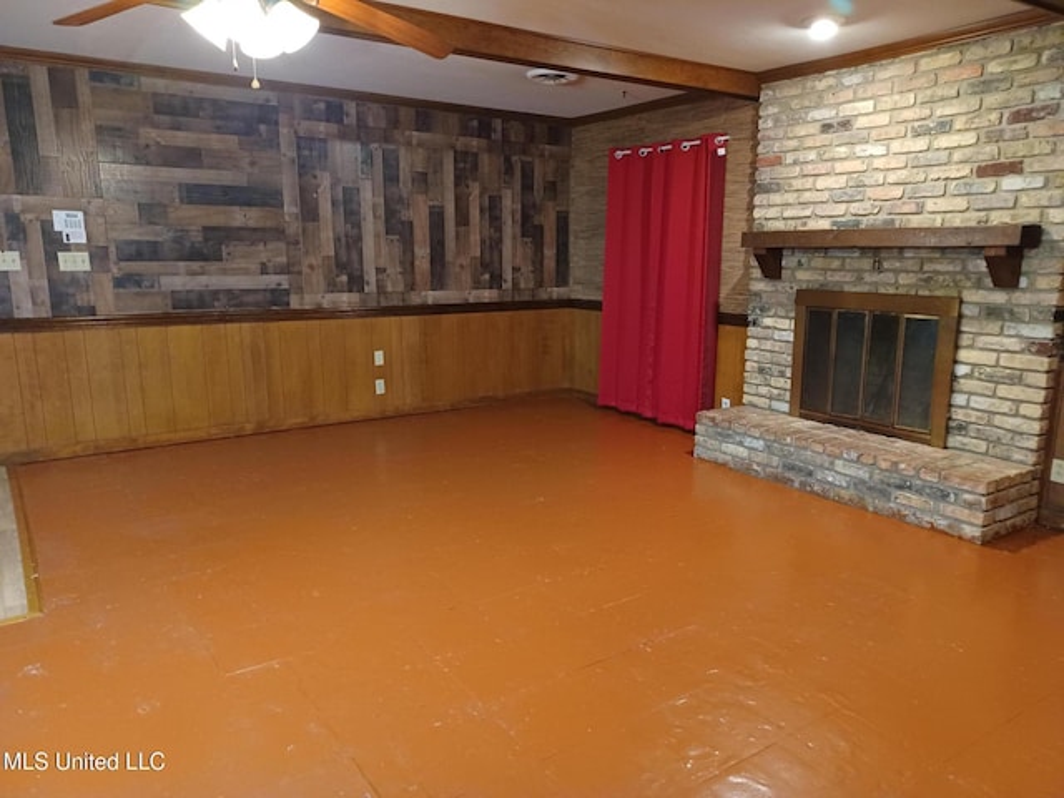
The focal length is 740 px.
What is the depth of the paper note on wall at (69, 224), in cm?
449.6
